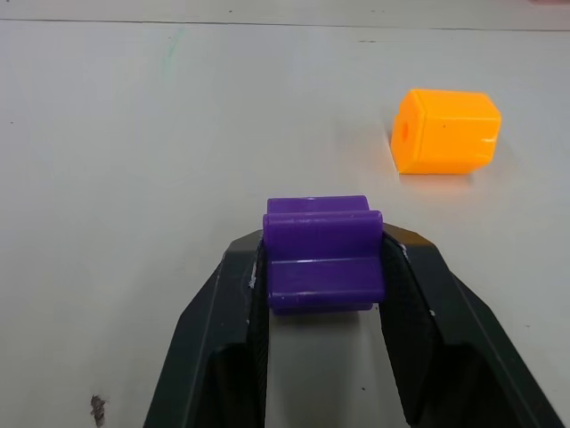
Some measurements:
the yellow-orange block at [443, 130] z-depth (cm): 12.3
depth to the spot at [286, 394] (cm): 8.5
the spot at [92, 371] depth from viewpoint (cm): 8.8
